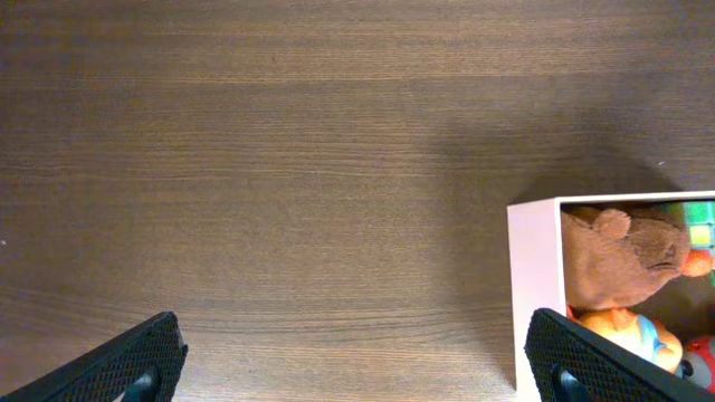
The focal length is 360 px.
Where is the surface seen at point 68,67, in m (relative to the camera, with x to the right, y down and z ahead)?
(-0.337, -0.156, 0.415)

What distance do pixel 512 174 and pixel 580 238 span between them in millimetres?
106

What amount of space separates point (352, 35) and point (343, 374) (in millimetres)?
359

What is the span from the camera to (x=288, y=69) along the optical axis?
39.8cm

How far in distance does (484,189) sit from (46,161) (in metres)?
0.486

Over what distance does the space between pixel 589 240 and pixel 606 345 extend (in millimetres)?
248

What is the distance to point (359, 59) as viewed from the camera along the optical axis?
0.393m

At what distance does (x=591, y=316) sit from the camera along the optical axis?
0.298 meters

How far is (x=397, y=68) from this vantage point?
0.390 metres

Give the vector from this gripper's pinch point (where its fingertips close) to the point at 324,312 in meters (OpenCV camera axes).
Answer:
(-0.035, 0.079, 0.276)

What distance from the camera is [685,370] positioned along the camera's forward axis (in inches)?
12.03

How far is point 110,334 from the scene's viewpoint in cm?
38.5

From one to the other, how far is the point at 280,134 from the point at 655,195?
336 millimetres

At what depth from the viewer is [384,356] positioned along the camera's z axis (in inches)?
14.32

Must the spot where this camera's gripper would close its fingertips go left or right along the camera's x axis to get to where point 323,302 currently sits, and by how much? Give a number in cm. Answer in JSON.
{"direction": "left", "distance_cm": 3.7}

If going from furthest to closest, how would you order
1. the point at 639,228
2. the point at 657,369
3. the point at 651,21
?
the point at 651,21
the point at 639,228
the point at 657,369

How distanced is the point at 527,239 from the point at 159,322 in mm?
302

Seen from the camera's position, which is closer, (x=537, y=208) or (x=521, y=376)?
(x=537, y=208)

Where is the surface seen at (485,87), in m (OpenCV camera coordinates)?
(0.132, -0.121, 0.381)

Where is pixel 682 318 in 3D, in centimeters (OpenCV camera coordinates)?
(31.1, 11.3, 34.6)

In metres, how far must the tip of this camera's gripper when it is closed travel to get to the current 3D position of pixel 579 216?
0.267

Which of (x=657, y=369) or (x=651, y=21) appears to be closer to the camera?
(x=657, y=369)

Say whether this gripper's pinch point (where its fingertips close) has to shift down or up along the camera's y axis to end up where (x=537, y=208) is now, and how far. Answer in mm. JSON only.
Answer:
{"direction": "up", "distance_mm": 29}

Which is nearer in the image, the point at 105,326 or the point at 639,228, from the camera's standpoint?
the point at 639,228

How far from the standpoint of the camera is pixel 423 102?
384 mm

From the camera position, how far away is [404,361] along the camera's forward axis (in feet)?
1.188

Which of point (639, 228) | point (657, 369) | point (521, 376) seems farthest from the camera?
point (521, 376)
